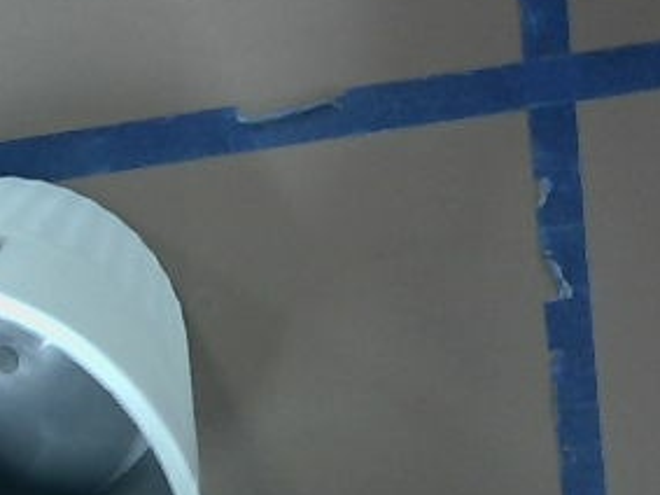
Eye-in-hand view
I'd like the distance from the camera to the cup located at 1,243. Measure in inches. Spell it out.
six inches
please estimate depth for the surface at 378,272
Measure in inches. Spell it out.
nine inches
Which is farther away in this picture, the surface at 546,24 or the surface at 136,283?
the surface at 546,24
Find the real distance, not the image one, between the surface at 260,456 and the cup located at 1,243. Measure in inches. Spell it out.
four inches
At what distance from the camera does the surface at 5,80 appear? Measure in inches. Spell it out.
eight inches
